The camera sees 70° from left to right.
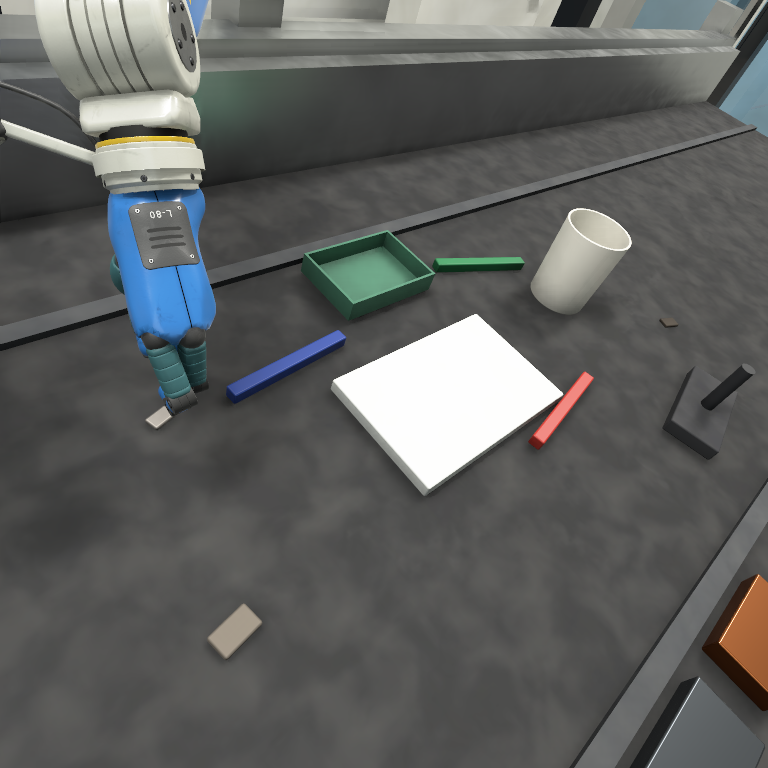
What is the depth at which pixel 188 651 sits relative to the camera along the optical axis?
1.189 feet

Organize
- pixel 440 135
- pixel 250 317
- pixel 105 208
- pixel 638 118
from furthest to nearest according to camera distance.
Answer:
pixel 638 118 → pixel 440 135 → pixel 105 208 → pixel 250 317

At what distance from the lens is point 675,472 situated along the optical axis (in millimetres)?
595

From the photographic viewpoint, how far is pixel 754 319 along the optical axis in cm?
86.3

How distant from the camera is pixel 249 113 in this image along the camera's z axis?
66.2cm

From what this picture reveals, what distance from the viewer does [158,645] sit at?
0.36 m

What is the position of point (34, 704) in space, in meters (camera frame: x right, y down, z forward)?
(-0.206, 0.189, 0.324)

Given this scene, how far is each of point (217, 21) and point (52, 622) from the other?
0.64m

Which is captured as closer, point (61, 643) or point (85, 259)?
point (61, 643)

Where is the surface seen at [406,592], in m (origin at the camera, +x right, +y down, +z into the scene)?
(0.018, 0.162, 0.428)

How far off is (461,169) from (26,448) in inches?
30.03

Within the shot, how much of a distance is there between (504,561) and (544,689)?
3.86 inches

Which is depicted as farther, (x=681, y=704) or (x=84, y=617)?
(x=681, y=704)

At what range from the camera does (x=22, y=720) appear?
31.8 centimetres

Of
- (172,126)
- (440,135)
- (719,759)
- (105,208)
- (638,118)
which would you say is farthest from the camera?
(638,118)

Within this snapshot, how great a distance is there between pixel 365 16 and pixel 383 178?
131.95 inches

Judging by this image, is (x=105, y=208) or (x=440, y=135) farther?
(x=440, y=135)

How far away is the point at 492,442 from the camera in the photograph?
20.91 inches

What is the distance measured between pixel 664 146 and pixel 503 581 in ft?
4.02

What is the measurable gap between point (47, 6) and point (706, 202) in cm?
119.5

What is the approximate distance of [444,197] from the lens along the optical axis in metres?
0.84

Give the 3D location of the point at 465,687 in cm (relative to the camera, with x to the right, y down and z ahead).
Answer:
(5.9, 21.8, 39.5)

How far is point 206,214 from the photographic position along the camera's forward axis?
2.169ft
